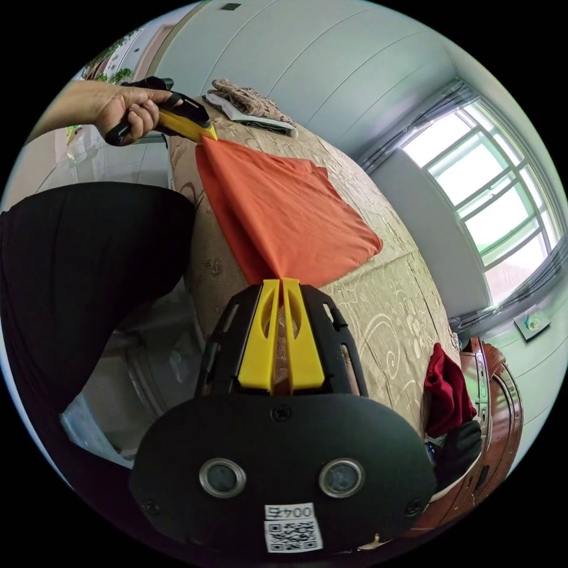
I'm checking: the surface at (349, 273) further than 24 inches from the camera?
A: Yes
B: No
B
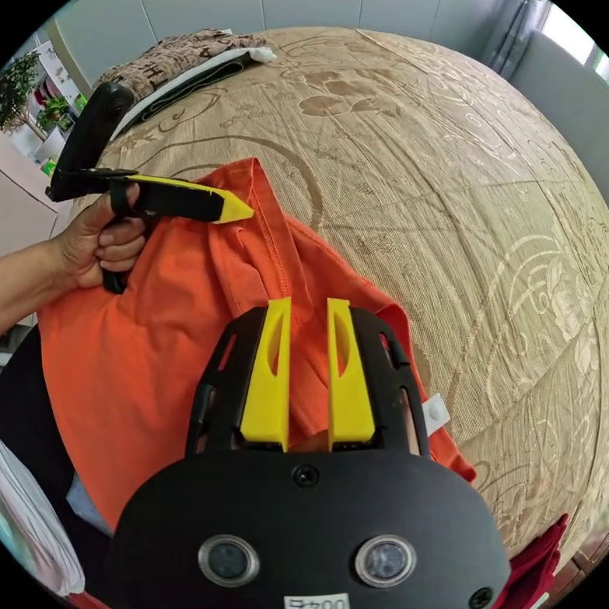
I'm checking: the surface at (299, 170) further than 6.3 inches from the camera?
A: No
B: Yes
B
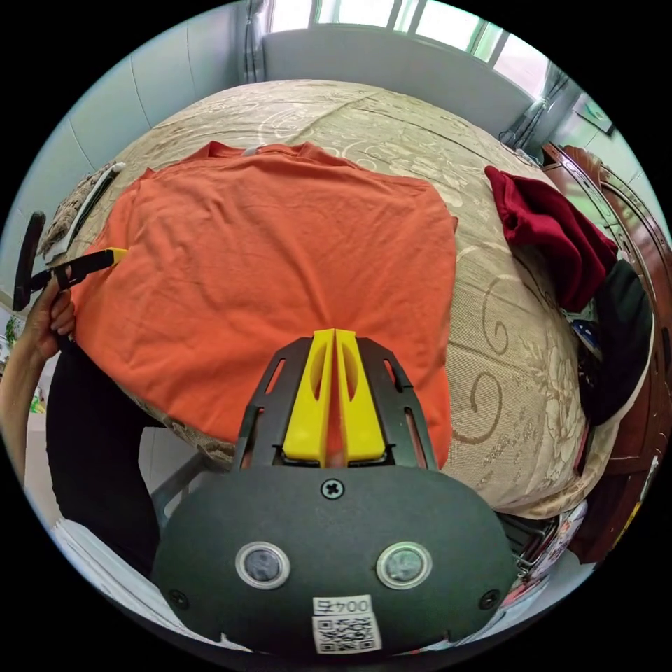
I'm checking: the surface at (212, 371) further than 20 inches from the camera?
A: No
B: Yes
A
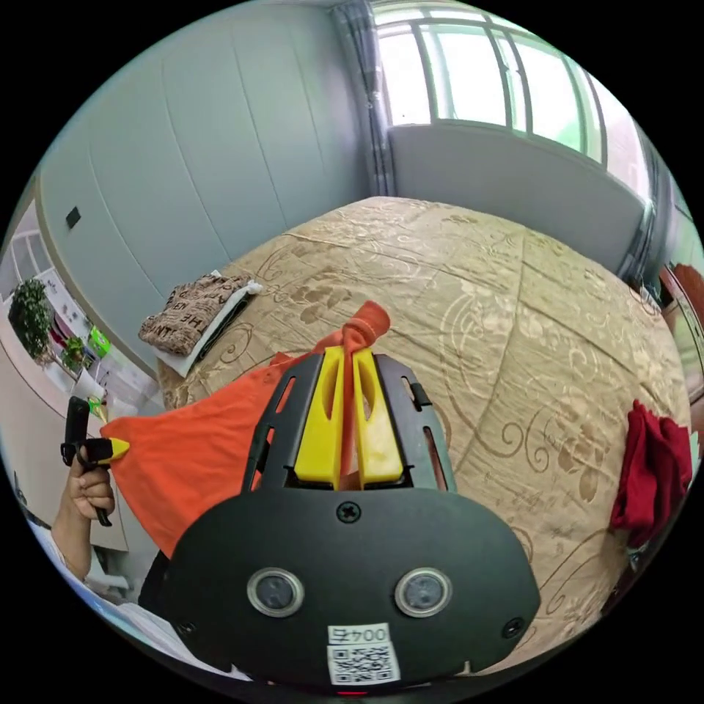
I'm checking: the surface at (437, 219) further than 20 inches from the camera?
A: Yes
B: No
A
